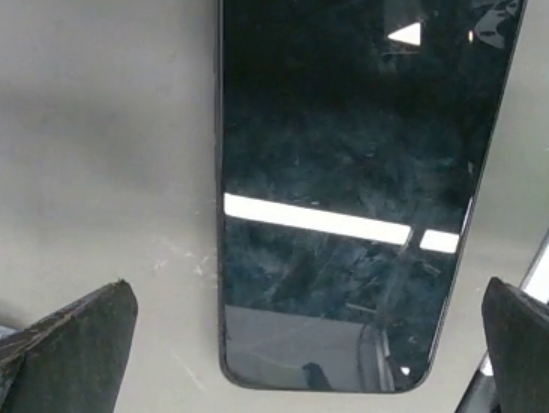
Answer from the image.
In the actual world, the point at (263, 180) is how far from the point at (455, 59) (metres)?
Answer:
Estimated: 0.06 meters.
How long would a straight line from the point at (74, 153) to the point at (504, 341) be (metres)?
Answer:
Approximately 0.12 meters.
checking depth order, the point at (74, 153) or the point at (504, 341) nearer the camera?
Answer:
The point at (504, 341) is closer to the camera.
